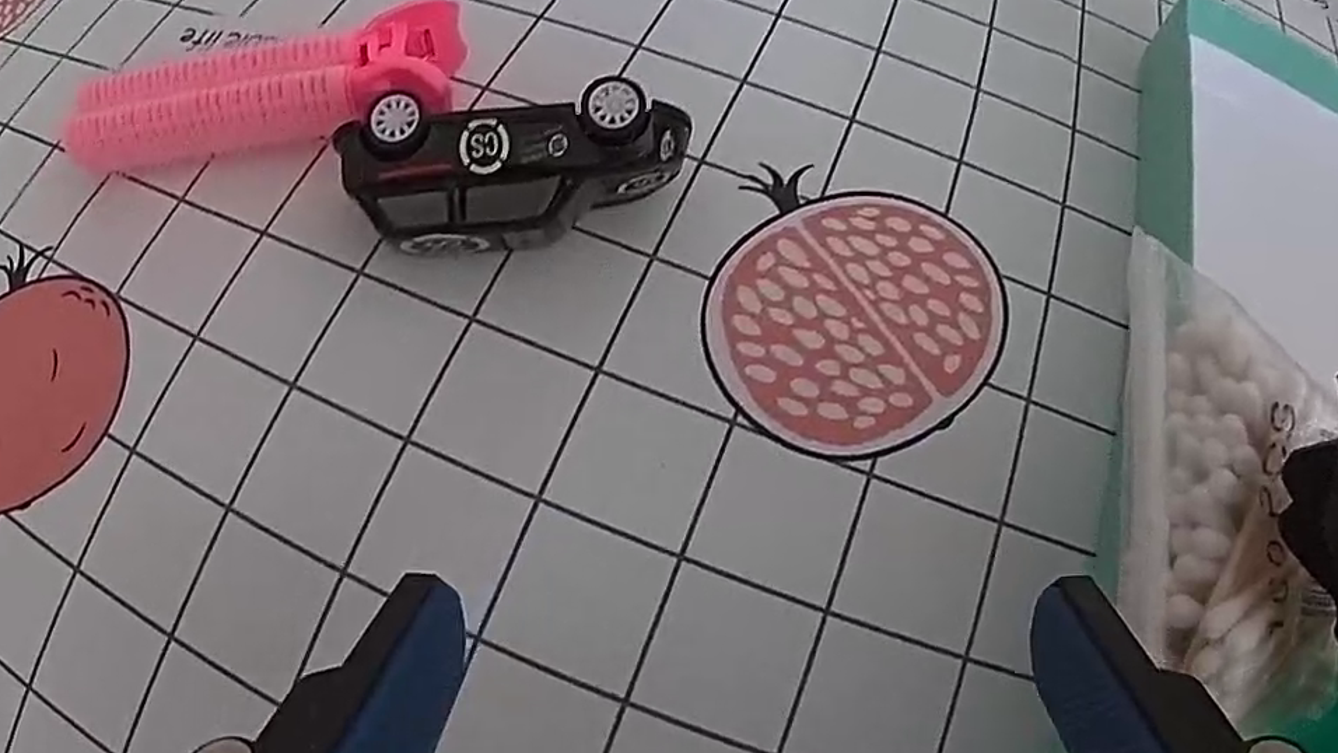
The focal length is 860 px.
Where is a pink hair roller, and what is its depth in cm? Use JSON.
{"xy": [241, 95], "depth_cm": 16.6}
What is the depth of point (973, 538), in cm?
16.8
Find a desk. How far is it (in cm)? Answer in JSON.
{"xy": [605, 517], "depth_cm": 16.0}
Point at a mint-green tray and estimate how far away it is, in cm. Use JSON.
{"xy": [1159, 153], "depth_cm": 20.2}
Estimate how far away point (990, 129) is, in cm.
21.7
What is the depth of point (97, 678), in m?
0.129
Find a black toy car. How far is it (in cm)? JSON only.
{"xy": [507, 175], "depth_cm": 15.9}
